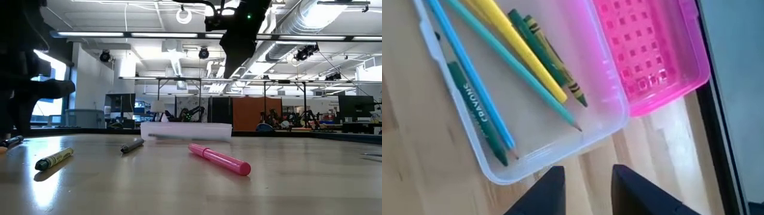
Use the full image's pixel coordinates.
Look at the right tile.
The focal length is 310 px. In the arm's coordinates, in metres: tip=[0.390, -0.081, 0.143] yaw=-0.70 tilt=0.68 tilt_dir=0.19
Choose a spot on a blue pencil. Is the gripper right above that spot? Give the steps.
Blue pencil: pixel (499, 46)
Spot straight below the gripper: (483, 174)
Gap right in the picture ≈ 0.008 m
Gap up in the picture ≈ 0.102 m
Picture right, in the arm's axes = (cos(yaw), sin(yaw)) = (cos(-0.70), sin(-0.70)) = (0.765, -0.644)
Picture up, in the arm's axes = (-sin(yaw), cos(yaw)) = (0.644, 0.765)
Move = gap right * picture right + gap up * picture up = 0.008 * (0.765, -0.644) + 0.102 * (0.644, 0.765) = (0.072, 0.073) m
Target = tip + move = (0.390, -0.081) + (0.072, 0.073) = (0.462, -0.008) m
Length of the move = sqrt(0.072^2 + 0.073^2) = 0.103 m
Lined up (within 0.02 m)? 0.103 >= 0.02, so no
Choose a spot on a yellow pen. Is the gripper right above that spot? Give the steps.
Yellow pen: pixel (495, 16)
Spot straight below the gripper: (483, 174)
Gap right in the picture ≈ 0.001 m
Gap up in the picture ≈ 0.124 m
Picture right, in the arm's axes = (cos(yaw), sin(yaw)) = (cos(-0.70), sin(-0.70)) = (0.765, -0.644)
Picture up, in the arm's axes = (-sin(yaw), cos(yaw)) = (0.644, 0.765)
Move = gap right * picture right + gap up * picture up = 0.001 * (0.765, -0.644) + 0.124 * (0.644, 0.765) = (0.081, 0.094) m
Target = tip + move = (0.390, -0.081) + (0.081, 0.094) = (0.471, 0.013) m
Length of the move = sqrt(0.081^2 + 0.094^2) = 0.124 m
Lined up (within 0.02 m)? 0.124 >= 0.02, so no
